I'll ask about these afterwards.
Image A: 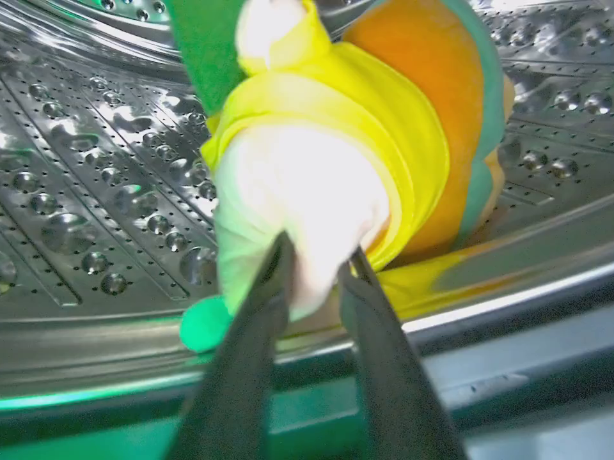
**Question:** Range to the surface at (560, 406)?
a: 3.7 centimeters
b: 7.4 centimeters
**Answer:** b

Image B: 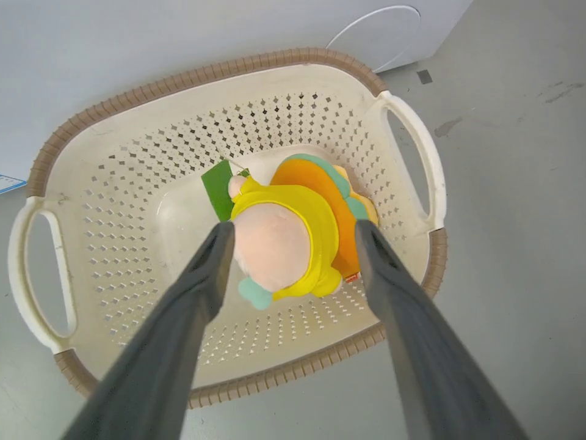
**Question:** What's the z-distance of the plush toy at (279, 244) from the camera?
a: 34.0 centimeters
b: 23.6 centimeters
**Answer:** b

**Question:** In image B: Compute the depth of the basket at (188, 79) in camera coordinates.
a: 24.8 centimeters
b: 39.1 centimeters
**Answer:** a

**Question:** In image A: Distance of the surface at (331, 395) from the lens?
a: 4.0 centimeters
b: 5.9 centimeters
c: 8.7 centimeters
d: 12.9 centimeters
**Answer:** c

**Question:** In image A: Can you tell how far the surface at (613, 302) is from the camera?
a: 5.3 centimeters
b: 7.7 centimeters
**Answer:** b

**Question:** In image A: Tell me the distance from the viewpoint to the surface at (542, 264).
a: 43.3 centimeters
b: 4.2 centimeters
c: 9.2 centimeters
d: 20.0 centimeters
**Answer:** c

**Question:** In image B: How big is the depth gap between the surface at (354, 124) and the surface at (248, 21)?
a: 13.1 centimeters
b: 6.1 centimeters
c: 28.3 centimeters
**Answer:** b

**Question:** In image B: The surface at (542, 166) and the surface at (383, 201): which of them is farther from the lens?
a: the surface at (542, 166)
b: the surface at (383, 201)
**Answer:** a

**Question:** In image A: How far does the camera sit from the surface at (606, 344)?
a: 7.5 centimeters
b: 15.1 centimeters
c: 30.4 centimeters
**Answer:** a

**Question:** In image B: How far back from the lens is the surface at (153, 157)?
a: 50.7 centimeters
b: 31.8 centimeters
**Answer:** b

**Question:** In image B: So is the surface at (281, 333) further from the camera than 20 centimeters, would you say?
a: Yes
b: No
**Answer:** a

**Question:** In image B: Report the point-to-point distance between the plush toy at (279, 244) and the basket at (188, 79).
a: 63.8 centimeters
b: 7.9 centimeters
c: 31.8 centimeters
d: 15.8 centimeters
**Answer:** d

